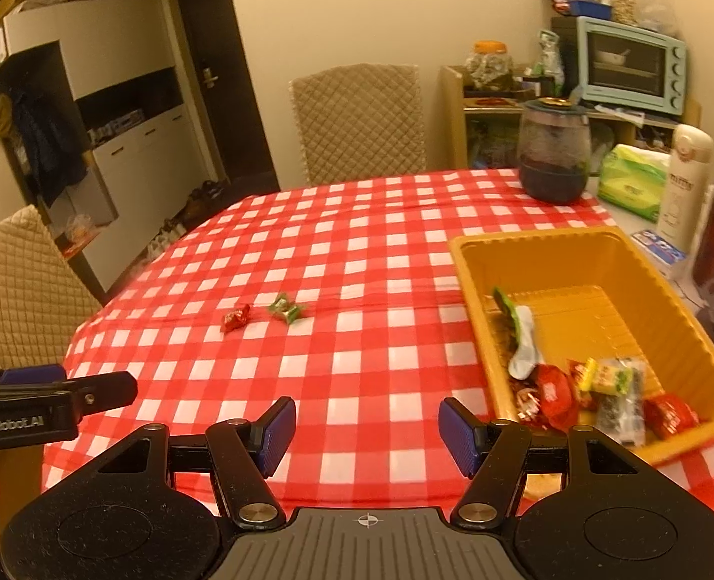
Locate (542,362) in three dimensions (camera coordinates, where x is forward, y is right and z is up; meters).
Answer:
(0.291, 0.160, -0.060)

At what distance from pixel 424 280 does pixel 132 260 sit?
2.31 m

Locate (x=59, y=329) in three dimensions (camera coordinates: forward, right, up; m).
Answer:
(0.803, -0.837, -0.092)

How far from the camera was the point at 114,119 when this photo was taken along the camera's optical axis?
6.708 feet

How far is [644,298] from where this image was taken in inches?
11.55

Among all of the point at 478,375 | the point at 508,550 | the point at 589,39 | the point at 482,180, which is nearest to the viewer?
the point at 508,550

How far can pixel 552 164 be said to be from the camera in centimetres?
49.3

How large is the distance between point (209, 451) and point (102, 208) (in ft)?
8.04

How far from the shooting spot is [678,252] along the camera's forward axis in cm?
35.4

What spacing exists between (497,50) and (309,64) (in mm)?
681

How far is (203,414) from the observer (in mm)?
330

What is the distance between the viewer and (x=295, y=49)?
1.20 m

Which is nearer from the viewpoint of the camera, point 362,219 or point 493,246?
point 493,246

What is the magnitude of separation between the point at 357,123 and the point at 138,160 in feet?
5.99

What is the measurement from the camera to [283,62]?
1.23 m

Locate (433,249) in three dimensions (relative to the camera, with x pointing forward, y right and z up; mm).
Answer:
(482, 100, 54)

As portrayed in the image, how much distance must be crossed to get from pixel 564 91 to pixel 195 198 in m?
2.63

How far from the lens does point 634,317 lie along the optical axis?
30.6 centimetres

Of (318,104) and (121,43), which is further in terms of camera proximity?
(121,43)

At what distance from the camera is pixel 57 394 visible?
0.12 metres

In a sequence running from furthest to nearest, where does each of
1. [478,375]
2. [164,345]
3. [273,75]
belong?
[273,75] > [164,345] > [478,375]

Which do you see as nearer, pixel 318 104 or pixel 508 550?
pixel 508 550

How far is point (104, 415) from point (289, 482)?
0.838ft
